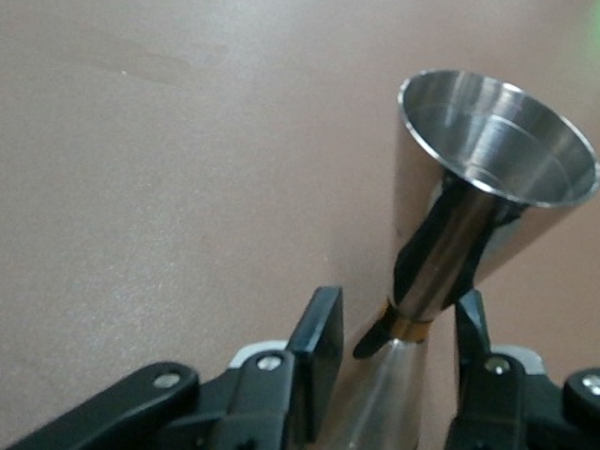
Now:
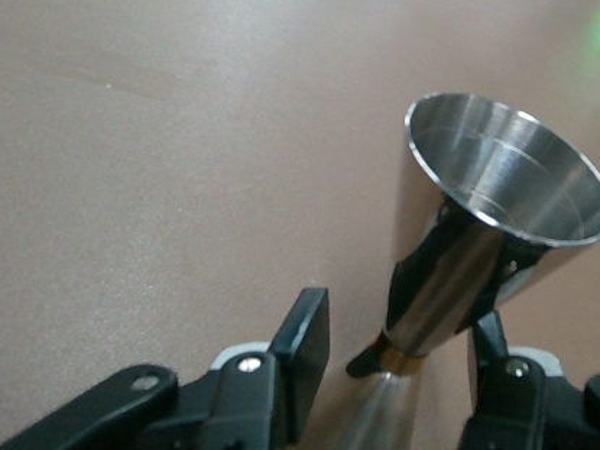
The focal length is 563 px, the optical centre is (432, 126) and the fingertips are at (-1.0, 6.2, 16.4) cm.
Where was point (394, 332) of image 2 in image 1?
[403, 302]
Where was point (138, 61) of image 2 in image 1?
[151, 48]
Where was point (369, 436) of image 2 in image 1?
[379, 401]
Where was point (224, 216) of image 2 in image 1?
[239, 197]
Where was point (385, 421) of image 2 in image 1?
[393, 387]
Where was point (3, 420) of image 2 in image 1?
[39, 394]
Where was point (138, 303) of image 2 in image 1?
[160, 279]
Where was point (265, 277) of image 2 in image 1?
[280, 254]
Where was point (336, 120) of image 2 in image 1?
[344, 104]
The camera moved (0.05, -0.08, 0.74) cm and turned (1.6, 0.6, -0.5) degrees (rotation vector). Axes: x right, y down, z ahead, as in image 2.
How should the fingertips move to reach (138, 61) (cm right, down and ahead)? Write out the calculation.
Match in image 1: (151, 48)
Lens distortion: small
Corrected for the turn = (151, 48) rotated by (-1.6, -0.6, 0.5) degrees = (145, 61)
Shift in x = 145 - 138 = 7 px, too small to triangulate
Depth ≈ 29.4 cm
Right of the camera = (x - centre x) · depth / focal length = (138 - 432) · 29.4 / 563 = -15.4 cm
Down from the camera = (y - centre y) · depth / focal length = (61 - 126) · 29.4 / 563 = -3.4 cm
Offset = (right, down, depth) - fingertips = (-15.4, -3.4, 29.4) - (-1.0, 6.2, 16.4) = (-14.4, -9.6, 13.0) cm
Between the fingers? no
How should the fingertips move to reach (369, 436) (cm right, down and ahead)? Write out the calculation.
Match in image 1: (379, 401)
Lens distortion: small, but the parallax is too slight for a reliable depth
Depth ≈ 17.2 cm
Right of the camera = (x - centre x) · depth / focal length = (369 - 432) · 17.2 / 563 = -1.9 cm
Down from the camera = (y - centre y) · depth / focal length = (436 - 126) · 17.2 / 563 = 9.5 cm
Offset = (right, down, depth) - fingertips = (-1.9, 9.5, 17.2) - (-1.0, 6.2, 16.4) = (-0.9, 3.3, 0.8) cm
Between the fingers? no
